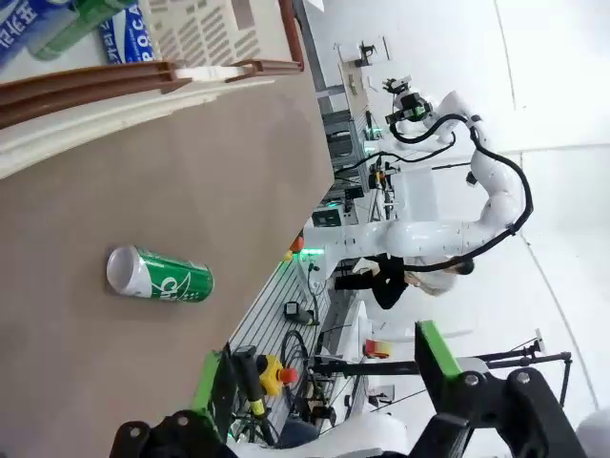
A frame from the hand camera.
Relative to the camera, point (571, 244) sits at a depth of 3.55 m.
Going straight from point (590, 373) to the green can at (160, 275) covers 3.24 m.
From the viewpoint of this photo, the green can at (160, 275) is 0.34 m away.
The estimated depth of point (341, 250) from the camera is 1.13 m.
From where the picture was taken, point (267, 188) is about 0.72 m away.
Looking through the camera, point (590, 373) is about 2.01 m away.
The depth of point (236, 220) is 0.60 m.
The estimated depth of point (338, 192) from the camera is 3.10 m.
